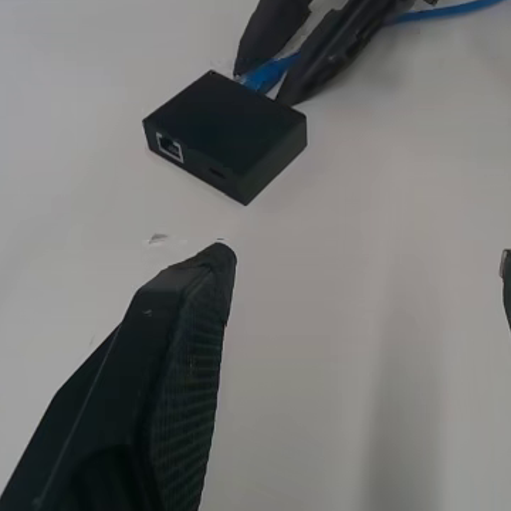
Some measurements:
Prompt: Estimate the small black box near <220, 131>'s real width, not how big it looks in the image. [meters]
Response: About 0.057 m

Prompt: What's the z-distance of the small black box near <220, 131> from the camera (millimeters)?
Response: About 228 mm

